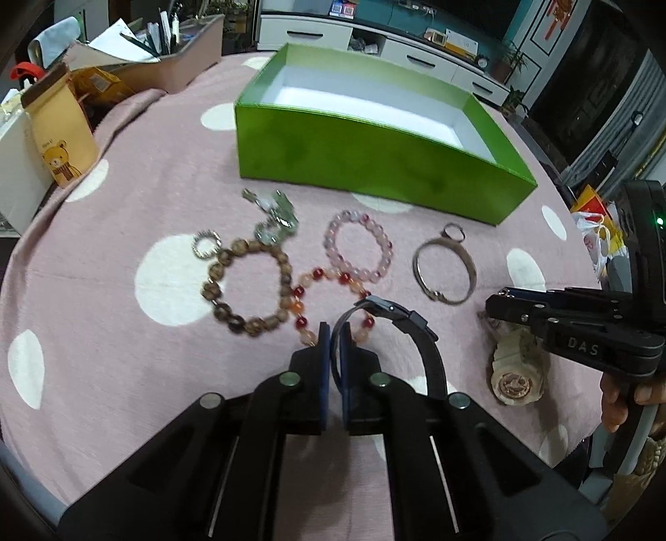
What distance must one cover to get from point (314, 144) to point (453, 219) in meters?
0.152

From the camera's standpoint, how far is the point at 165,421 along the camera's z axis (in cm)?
10.7

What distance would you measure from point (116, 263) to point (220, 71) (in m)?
0.362

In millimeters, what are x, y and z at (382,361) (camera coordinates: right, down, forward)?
(32, 64, 155)

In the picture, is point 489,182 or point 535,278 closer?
point 489,182

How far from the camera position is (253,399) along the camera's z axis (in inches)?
2.68

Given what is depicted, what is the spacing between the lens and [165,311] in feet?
0.459

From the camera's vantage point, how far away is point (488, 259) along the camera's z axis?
0.218 m

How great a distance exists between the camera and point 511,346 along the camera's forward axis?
15.0 centimetres

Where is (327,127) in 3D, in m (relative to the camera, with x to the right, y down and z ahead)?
(-0.004, -0.093, 0.158)

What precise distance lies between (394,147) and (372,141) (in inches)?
0.68

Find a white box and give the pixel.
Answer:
(17, 179)

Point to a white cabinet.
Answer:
[416, 46]

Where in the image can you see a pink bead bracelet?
(360, 250)

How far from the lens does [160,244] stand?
16.0 centimetres

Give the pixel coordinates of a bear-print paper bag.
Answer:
(63, 133)

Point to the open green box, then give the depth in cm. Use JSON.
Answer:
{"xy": [375, 162], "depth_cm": 18.5}

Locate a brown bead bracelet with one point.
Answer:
(246,287)

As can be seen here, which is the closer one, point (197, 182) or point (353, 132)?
point (353, 132)

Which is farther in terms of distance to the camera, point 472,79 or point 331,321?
point 472,79

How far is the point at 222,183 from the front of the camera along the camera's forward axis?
19.6 cm

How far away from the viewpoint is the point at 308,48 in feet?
0.791

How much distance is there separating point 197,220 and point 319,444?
0.582 feet
